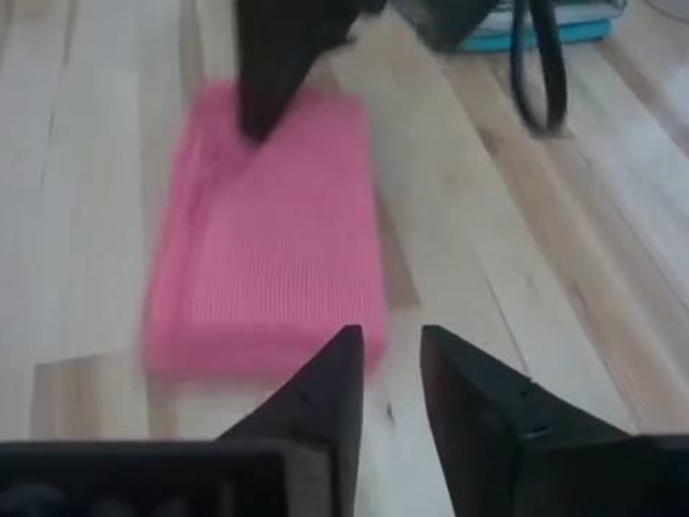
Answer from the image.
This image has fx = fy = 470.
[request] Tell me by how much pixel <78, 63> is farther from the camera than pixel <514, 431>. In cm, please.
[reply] about 22.9 centimeters
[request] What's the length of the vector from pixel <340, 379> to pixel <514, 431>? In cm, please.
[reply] about 2.8 centimeters
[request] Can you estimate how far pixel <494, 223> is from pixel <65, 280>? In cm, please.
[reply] about 23.3 centimeters
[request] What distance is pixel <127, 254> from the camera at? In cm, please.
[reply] about 22.7 centimeters
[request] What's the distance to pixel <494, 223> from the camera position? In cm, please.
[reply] about 28.3 centimeters
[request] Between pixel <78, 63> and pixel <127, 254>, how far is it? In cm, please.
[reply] about 15.3 centimeters
